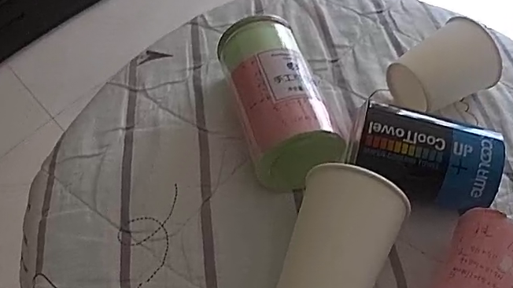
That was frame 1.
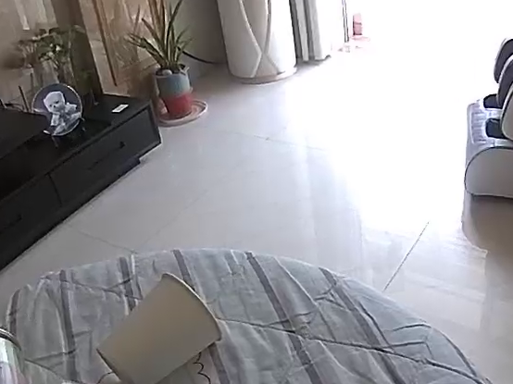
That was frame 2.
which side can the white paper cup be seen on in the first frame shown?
right
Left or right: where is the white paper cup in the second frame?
left
